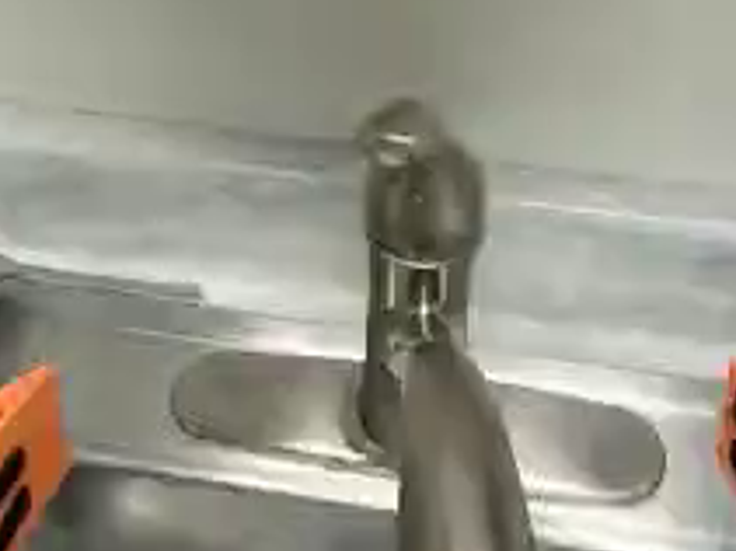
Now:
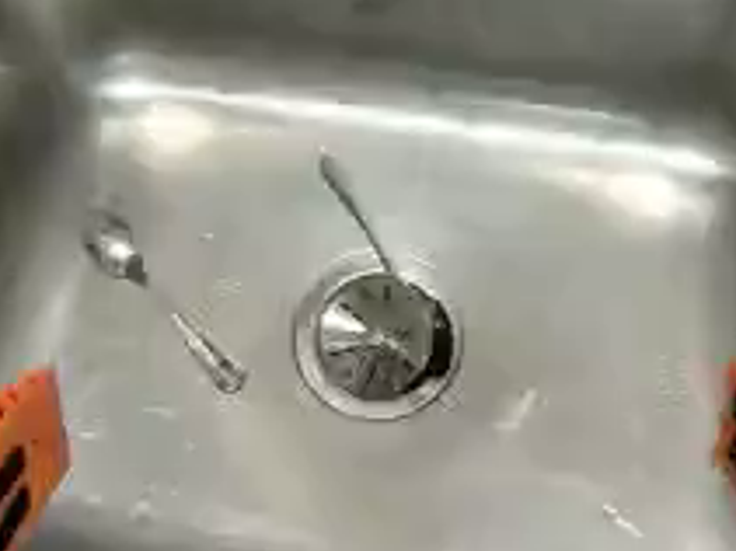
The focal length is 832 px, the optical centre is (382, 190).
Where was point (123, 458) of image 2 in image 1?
out of view
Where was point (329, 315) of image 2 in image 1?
out of view
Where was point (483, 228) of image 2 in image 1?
out of view
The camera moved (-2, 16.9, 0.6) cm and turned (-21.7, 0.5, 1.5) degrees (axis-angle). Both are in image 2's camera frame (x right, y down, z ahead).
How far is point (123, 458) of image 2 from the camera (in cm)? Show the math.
In image 1: out of view, so can't triangulate
Estimated depth ≈ 53.3 cm
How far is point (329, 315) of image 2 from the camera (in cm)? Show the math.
In image 1: out of view, so can't triangulate
Estimated depth ≈ 56.8 cm
